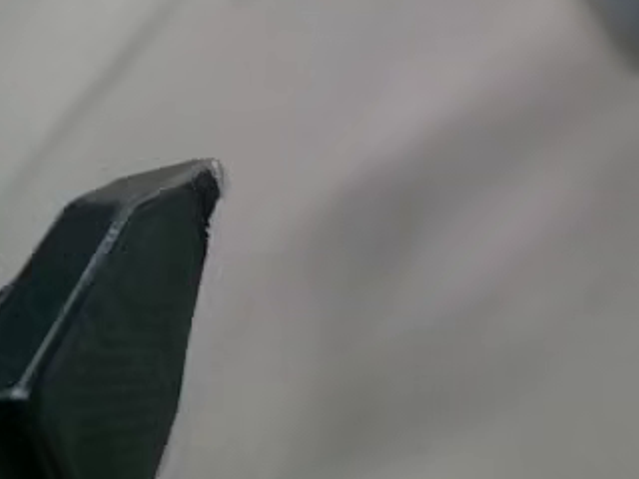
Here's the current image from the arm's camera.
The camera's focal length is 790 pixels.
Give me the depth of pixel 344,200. It's about 188 mm away.
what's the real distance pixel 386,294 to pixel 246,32 Around 92 mm, point to point.
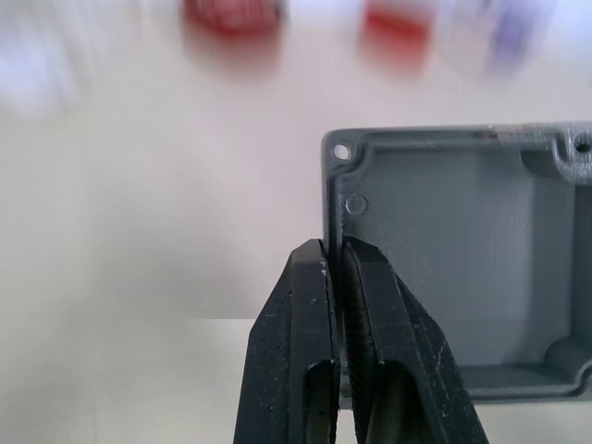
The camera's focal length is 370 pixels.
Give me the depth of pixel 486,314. It's about 104 mm away.
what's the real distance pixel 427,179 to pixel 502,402 Around 63 mm, point to point.
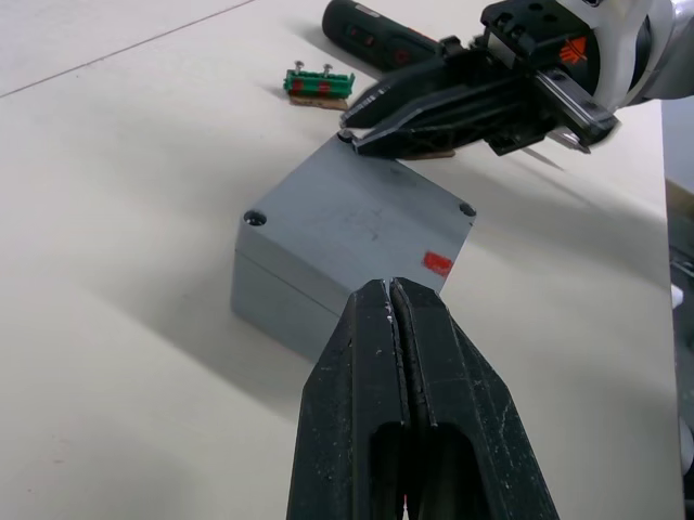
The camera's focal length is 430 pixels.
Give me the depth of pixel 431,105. It's about 178 mm away.
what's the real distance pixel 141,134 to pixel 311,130 Around 101 mm, point to point.
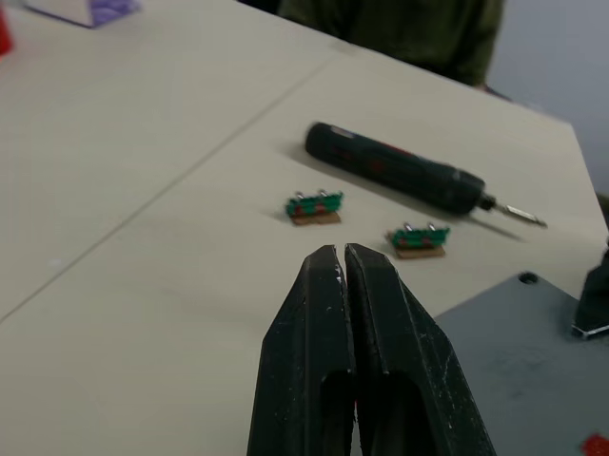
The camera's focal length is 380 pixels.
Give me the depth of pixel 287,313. It's about 70 mm away.
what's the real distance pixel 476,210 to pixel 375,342 Around 337 mm, point to point.
